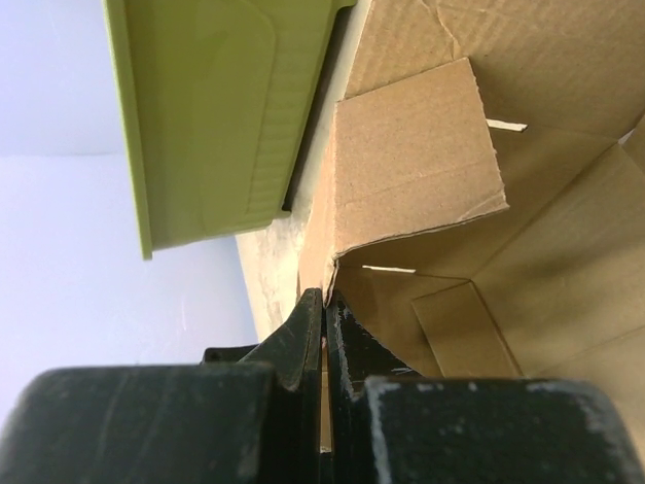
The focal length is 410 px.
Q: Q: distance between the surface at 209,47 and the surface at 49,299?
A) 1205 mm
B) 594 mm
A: B
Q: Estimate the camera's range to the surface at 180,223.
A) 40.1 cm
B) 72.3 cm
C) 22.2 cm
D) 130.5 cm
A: A
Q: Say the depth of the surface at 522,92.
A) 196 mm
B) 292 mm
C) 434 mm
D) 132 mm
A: D
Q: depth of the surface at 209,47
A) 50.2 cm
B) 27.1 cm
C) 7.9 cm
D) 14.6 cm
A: B
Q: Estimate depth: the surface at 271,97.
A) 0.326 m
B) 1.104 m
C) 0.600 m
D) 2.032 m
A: A
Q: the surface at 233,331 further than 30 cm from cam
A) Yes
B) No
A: A
